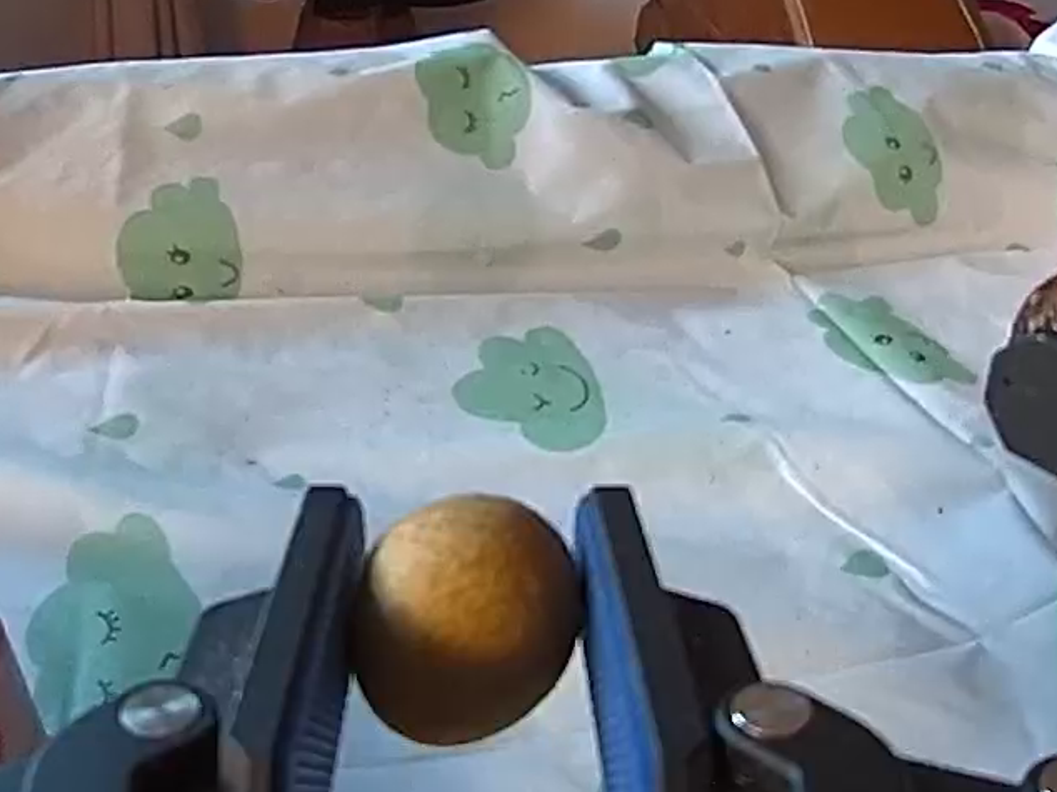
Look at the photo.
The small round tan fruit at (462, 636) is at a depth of 9.8 centimetres.
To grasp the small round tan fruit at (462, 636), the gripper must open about 2.3 centimetres.
